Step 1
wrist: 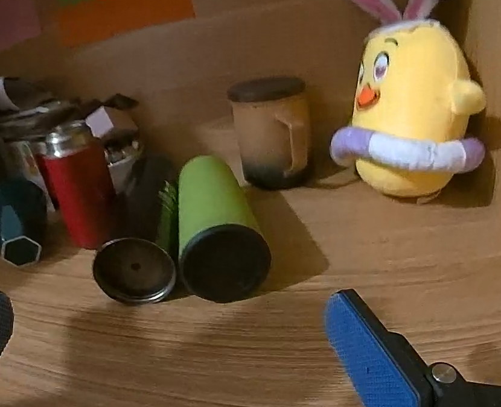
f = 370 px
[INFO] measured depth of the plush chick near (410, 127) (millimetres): 306
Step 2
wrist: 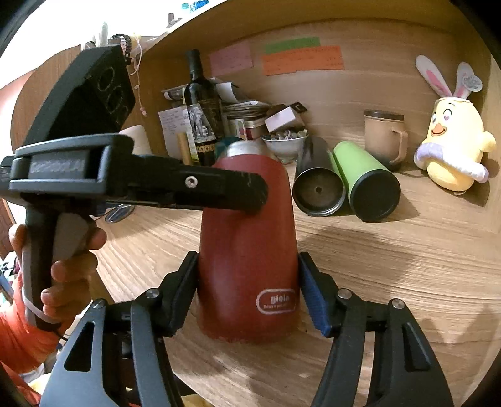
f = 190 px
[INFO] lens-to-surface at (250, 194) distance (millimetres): 95
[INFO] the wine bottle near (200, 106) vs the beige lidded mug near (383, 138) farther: wine bottle
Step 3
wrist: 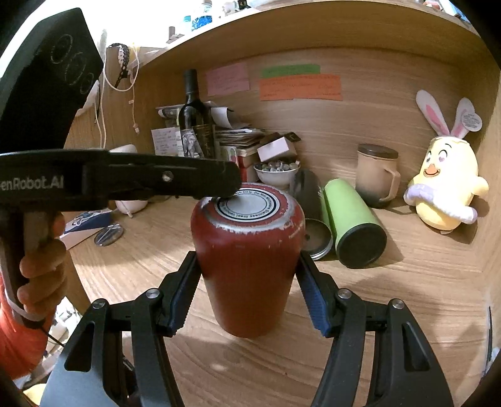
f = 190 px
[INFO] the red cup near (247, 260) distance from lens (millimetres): 89
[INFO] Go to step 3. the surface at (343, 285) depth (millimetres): 189
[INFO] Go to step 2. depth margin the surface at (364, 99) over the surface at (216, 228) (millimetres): 223
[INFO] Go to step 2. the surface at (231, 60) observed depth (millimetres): 444
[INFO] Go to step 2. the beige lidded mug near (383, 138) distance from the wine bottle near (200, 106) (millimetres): 369
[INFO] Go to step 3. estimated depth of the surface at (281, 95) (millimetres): 421
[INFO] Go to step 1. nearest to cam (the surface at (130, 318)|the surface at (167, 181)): surface at (130, 318)
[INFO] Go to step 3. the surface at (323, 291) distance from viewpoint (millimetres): 79
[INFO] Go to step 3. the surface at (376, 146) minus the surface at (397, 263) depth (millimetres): 132
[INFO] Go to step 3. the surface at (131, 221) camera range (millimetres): 373
